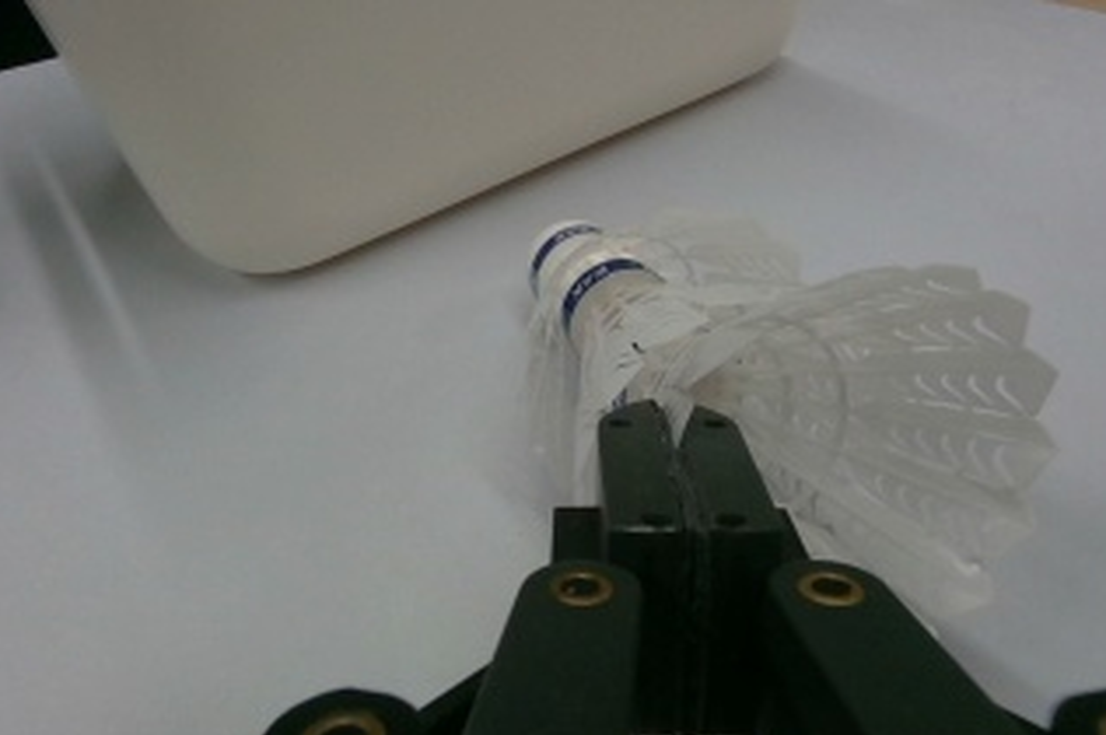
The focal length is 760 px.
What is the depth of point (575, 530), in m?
0.091
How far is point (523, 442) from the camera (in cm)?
17.8
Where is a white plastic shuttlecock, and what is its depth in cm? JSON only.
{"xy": [873, 376], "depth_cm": 13.9}
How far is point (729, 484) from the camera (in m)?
0.088
